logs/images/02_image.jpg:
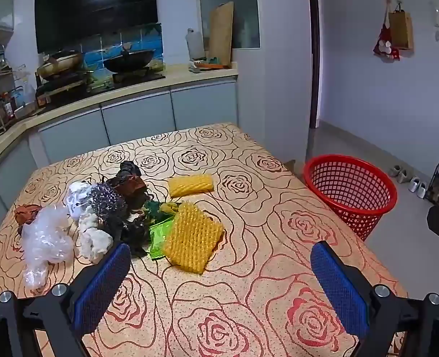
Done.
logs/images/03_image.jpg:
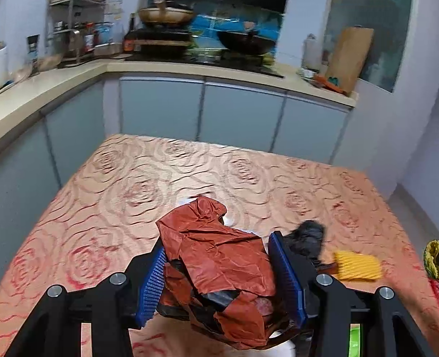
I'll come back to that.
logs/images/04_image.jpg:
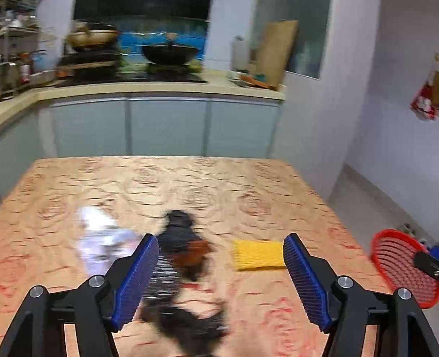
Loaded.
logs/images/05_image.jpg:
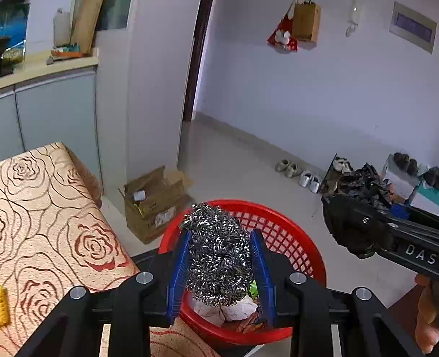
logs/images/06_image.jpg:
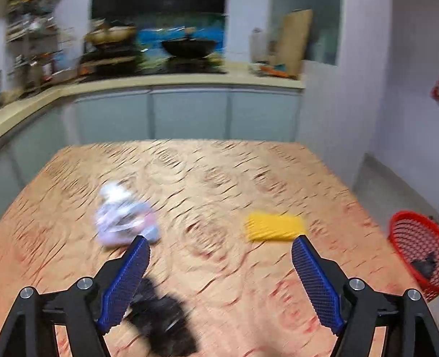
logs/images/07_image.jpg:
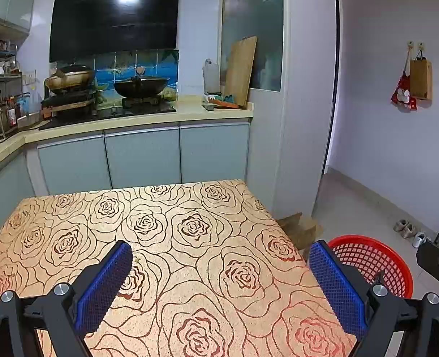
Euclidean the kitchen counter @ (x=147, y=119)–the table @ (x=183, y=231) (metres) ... 0.723
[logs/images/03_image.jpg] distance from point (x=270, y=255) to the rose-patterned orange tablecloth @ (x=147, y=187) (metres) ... 0.281
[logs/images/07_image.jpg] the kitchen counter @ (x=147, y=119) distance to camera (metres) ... 0.967
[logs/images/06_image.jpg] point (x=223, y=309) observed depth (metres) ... 0.194
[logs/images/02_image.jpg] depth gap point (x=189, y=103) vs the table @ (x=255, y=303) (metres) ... 0.926
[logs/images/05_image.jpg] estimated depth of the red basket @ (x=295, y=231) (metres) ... 0.302
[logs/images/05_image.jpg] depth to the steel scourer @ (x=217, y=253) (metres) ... 0.108
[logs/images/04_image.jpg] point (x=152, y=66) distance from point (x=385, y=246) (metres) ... 1.257
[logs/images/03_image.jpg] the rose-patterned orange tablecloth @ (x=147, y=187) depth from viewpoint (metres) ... 0.345
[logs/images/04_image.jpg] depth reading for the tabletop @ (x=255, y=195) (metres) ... 0.416
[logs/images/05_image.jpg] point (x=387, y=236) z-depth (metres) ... 0.097
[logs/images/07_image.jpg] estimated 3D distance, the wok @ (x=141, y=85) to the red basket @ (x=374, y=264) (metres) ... 1.171
